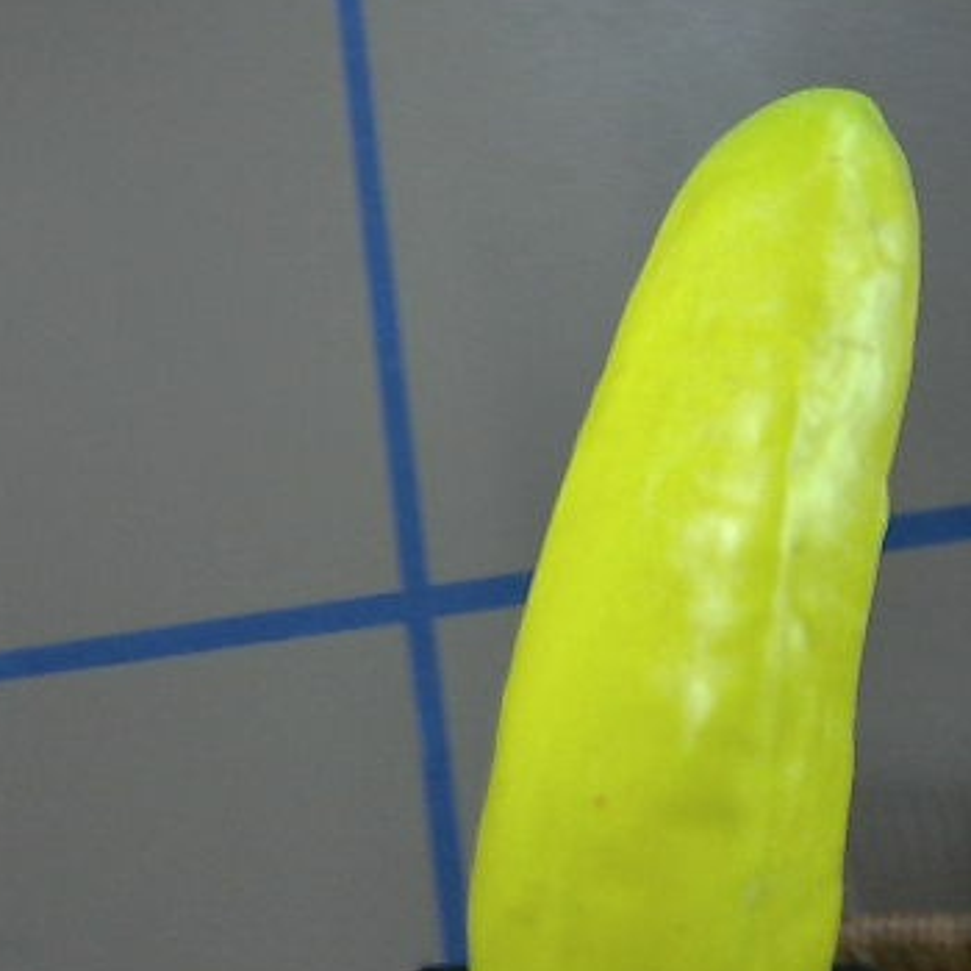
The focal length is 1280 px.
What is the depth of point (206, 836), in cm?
42.6
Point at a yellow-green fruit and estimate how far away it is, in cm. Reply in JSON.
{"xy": [664, 811], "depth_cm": 13.1}
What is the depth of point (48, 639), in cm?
46.0
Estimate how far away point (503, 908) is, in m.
0.14
